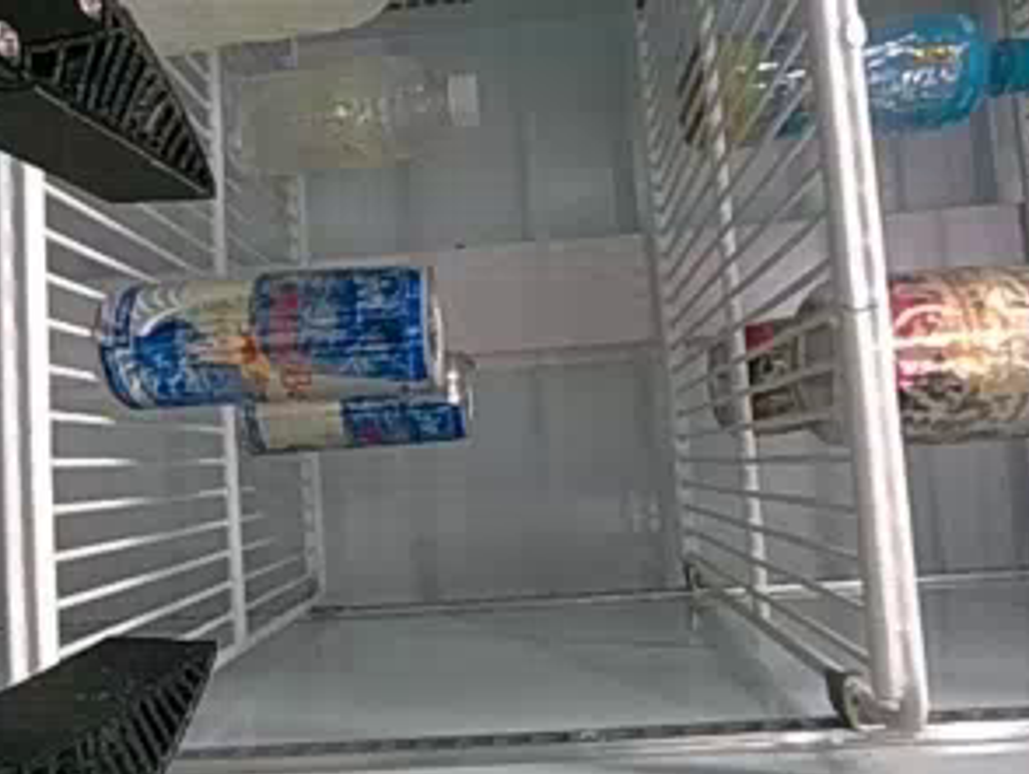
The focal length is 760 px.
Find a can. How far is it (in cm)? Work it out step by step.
Location: (323, 334)
Endpoints: (266, 273), (275, 402)
Apparent size = sqrt((275 - 266)^2 + (402 - 273)^2) = 129 px
Actual size ≈ 5.2 cm
Depth = focal length * actual size / apparent size = 760 * 5.2 / 129 = 30.6 cm
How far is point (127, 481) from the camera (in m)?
0.56
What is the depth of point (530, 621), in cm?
50.4
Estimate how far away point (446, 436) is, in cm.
43.3
